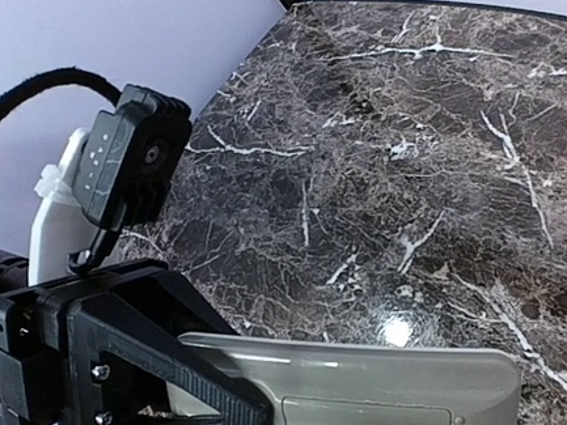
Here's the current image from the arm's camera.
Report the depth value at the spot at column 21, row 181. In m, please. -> Along the camera's viewing axis, the spot at column 21, row 181 is 0.616 m out.
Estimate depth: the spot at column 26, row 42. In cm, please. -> In camera coordinates, the spot at column 26, row 42 has a depth of 56.4 cm.
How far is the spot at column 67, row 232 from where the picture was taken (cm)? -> From the viewpoint of this photo, the spot at column 67, row 232 is 17.1 cm away.
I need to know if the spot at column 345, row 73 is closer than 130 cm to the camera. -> yes
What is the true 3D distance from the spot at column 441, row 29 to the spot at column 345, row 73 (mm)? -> The 3D distance between the spot at column 441, row 29 and the spot at column 345, row 73 comes to 143 mm.
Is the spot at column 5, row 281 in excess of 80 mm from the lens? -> yes
